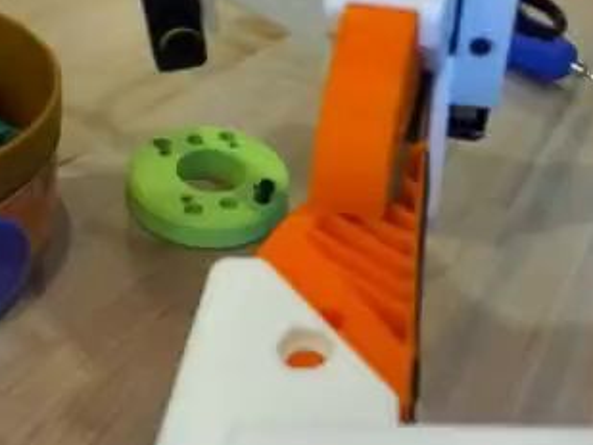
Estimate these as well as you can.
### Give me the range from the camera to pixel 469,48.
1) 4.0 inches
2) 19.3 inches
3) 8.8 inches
3)

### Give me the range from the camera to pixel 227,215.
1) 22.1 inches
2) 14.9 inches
2)

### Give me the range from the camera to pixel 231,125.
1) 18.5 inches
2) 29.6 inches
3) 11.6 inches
1)

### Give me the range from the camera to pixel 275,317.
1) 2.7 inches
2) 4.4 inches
2)

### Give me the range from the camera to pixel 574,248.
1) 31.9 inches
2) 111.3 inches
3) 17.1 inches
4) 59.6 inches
3)

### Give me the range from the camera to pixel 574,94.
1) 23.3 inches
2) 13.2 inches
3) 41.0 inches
1)

